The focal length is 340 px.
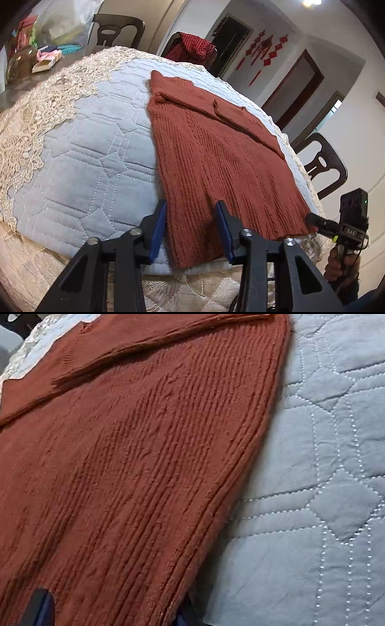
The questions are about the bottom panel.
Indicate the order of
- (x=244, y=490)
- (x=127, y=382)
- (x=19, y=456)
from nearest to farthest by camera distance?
(x=244, y=490), (x=127, y=382), (x=19, y=456)

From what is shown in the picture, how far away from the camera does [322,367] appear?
0.157m

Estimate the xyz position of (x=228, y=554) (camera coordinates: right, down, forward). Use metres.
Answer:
(0.014, 0.031, 0.126)

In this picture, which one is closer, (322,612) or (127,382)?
(322,612)

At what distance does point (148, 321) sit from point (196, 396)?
12.4 centimetres

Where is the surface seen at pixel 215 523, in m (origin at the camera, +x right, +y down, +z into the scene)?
(0.009, 0.019, 0.125)

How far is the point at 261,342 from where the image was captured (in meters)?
0.179

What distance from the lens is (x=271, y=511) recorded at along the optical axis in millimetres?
128

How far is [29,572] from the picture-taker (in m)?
0.162

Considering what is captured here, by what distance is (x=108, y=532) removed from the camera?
148 mm

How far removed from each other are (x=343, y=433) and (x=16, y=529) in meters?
0.195

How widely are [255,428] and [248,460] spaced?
0.051 ft

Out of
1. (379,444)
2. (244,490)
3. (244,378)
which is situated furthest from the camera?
(244,378)

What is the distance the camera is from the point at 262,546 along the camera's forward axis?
0.395 feet

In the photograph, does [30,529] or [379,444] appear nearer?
[379,444]

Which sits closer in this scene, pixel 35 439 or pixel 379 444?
pixel 379 444

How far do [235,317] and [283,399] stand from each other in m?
0.078

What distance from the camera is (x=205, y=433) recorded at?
160 mm

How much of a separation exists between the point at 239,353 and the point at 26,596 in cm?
17.5

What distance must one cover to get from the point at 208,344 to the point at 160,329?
0.190 ft

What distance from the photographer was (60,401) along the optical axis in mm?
289

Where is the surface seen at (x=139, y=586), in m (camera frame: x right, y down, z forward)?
(-0.019, 0.044, 0.123)

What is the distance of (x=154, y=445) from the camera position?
171mm
